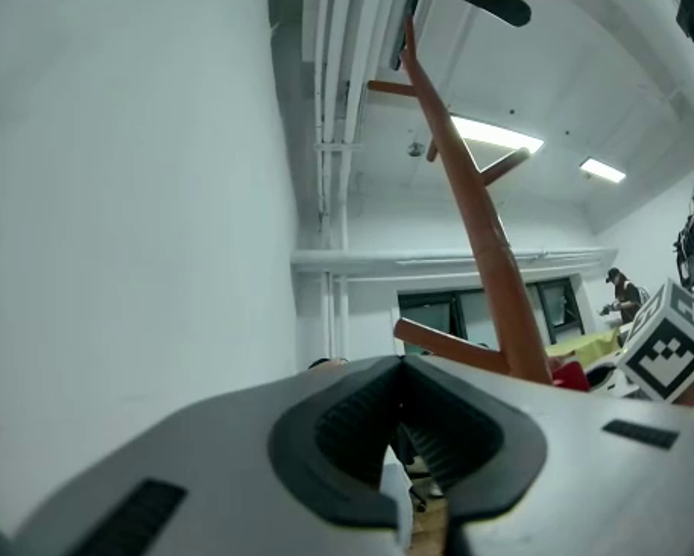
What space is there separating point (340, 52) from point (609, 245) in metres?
5.021

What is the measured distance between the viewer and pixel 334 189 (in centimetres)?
228.7

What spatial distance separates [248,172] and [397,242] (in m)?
1.792

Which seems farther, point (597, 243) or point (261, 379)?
point (597, 243)

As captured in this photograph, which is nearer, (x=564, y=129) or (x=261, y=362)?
(x=261, y=362)

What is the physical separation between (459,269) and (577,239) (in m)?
2.664

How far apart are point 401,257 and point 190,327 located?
174.7 cm

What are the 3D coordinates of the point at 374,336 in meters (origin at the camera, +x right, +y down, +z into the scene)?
(0.267, 0.602, 2.332)

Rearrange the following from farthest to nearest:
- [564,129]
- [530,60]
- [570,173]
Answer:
[570,173] > [564,129] > [530,60]

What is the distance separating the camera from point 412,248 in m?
2.440

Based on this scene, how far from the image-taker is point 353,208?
2527 millimetres

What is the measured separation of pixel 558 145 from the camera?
183.8cm

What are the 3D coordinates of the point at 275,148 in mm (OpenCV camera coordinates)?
(-483, -806, 1329)

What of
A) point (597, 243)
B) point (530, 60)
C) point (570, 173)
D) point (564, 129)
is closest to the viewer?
point (530, 60)

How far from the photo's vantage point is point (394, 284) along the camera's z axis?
98.02 inches

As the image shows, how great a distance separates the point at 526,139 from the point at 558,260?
2.077m

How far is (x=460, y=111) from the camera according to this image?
1.738 meters

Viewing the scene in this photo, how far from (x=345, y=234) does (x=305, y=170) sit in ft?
2.677

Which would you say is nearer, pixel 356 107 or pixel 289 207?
pixel 356 107

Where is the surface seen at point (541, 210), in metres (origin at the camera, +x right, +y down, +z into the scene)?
(3.106, -1.038, 2.761)

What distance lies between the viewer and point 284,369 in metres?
1.684

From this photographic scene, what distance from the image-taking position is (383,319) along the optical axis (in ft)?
7.822

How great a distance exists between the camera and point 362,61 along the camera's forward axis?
3.302 ft
